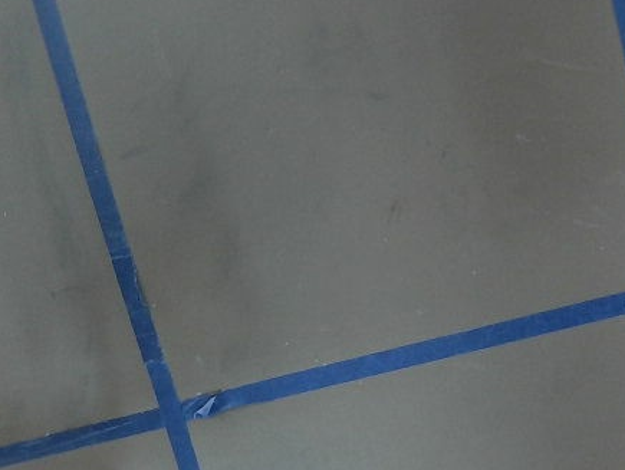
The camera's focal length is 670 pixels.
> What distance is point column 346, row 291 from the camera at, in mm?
293 mm
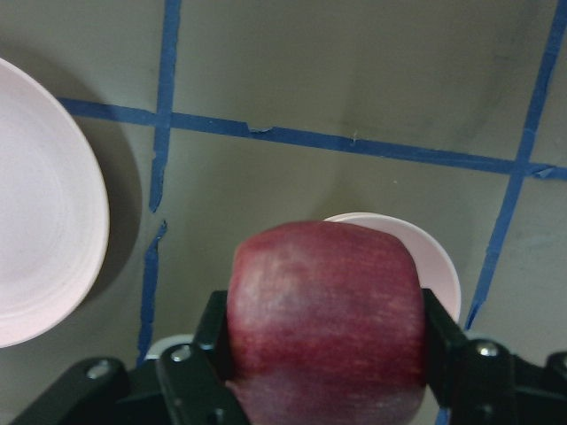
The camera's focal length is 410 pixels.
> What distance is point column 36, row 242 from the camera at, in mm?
280 mm
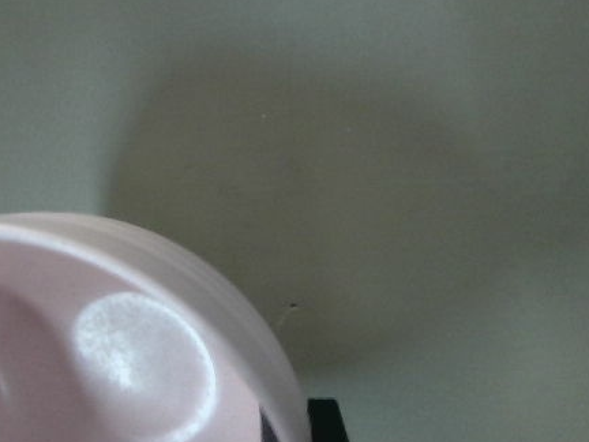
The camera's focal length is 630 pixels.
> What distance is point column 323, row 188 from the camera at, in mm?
171 mm
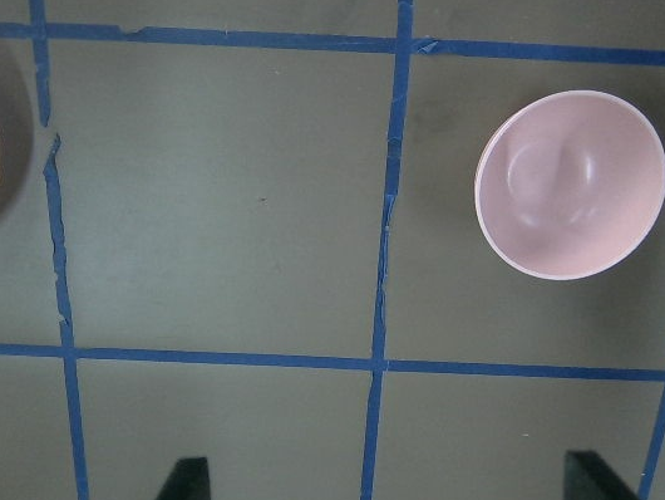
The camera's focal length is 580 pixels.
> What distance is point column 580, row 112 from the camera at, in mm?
373 mm
